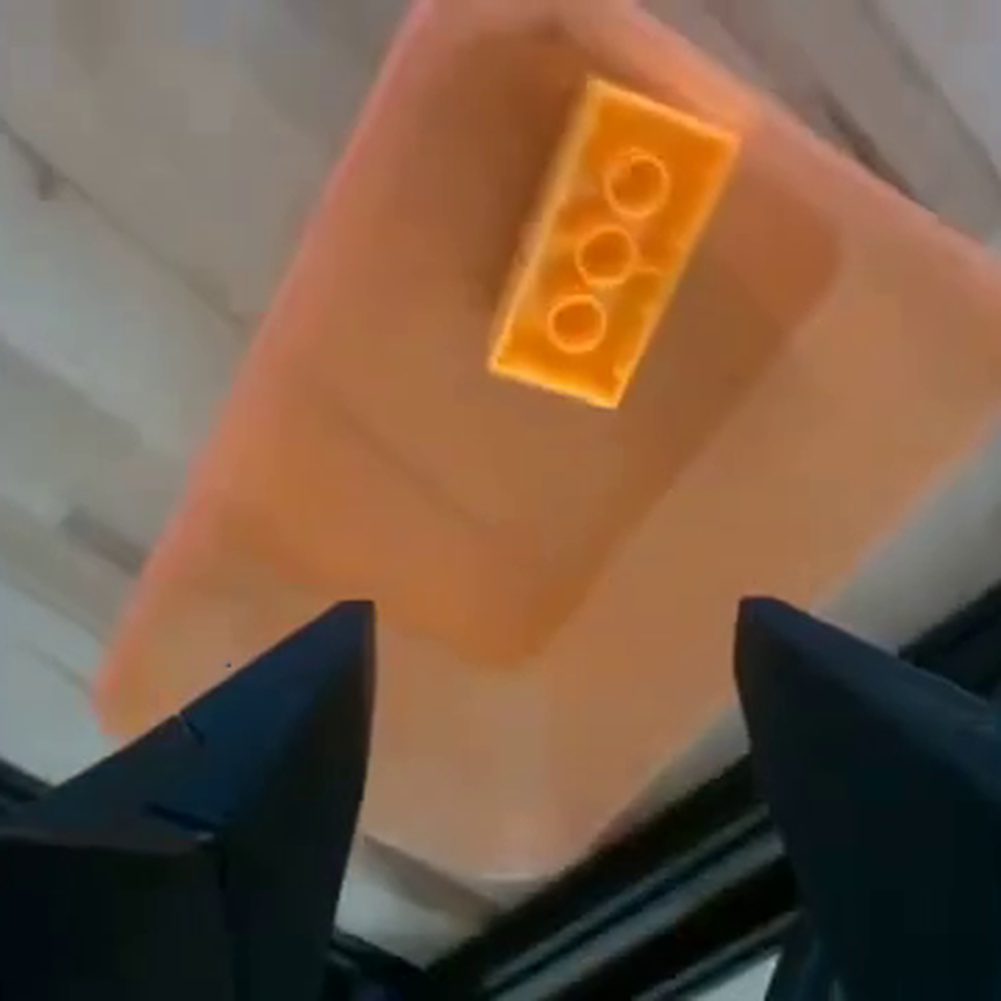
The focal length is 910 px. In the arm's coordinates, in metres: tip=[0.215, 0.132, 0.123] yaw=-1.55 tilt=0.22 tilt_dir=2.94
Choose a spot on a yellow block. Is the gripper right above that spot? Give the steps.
Yellow block: pixel (643, 162)
Going straight down, the gripper lands at: (566, 335)
Offset right in the picture ≈ 0.013 m
Offset up in the picture ≈ 0.036 m
Picture right, in the arm's axes = (cos(yaw), sin(yaw)) = (cos(-1.55), sin(-1.55)) = (0.021, -1.000)
Picture up, in the arm's axes = (-sin(yaw), cos(yaw)) = (1.000, 0.021)
Move = offset right · picture right + offset up · picture up = 0.013 · (0.021, -1.000) + 0.036 · (1.000, 0.021) = (0.036, -0.012) m
Goal = tip + move = (0.215, 0.132) + (0.036, -0.012) = (0.251, 0.120) m
Length of the move = √(0.036² + (-0.012)²) = 0.038 m
Lined up (within 0.02 m)? 0.038 ≥ 0.02, so no
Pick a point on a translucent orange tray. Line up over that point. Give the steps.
Translucent orange tray: pixel (557, 529)
Going straight down, the gripper lands at: (566, 335)
Offset right in the picture ≈ 0.002 m
Offset up in the picture ≈ -0.070 m
Picture right, in the arm's axes = (cos(yaw), sin(yaw)) = (cos(-1.55), sin(-1.55)) = (0.021, -1.000)
Picture up, in the arm's axes = (-sin(yaw), cos(yaw)) = (1.000, 0.021)
Move = offset right · picture right + offset up · picture up = 0.002 · (0.021, -1.000) + (-0.070) · (1.000, 0.021) = (-0.070, -0.003) m
Goal = tip + move = (0.215, 0.132) + (-0.070, -0.003) = (0.145, 0.129) m
Length of the move = √((-0.070)² + (-0.003)²) = 0.070 m
Already lined up (within 0.02 m)? 0.070 ≥ 0.02, so no
